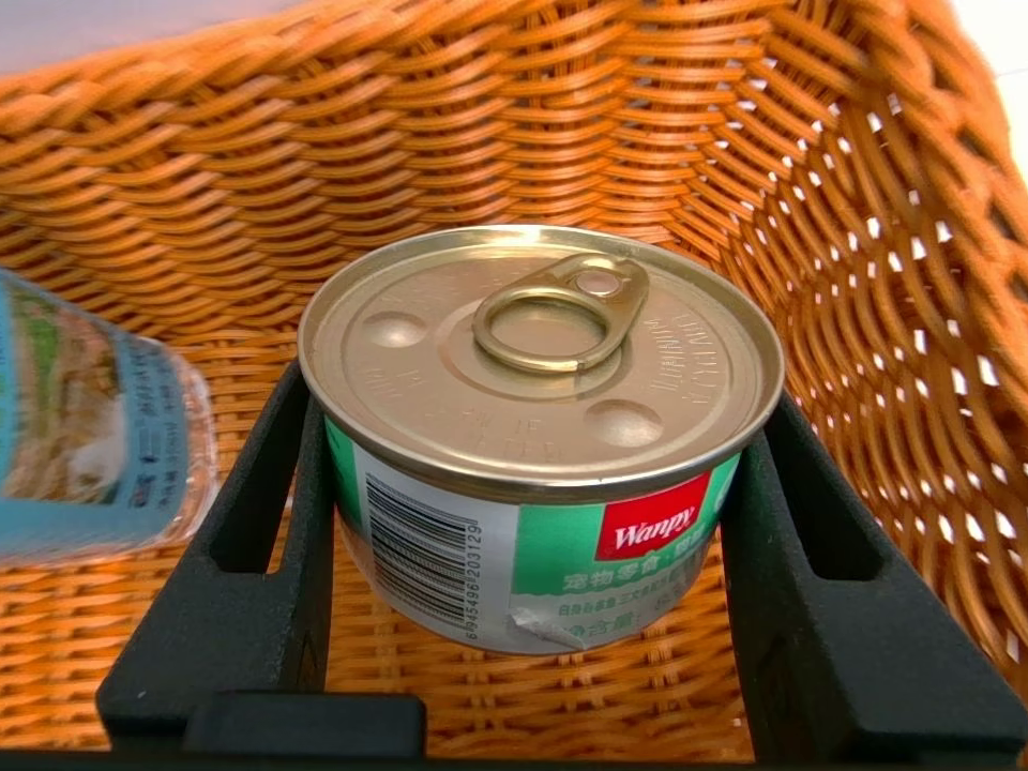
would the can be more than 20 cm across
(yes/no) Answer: no
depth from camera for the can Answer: 9.0 cm
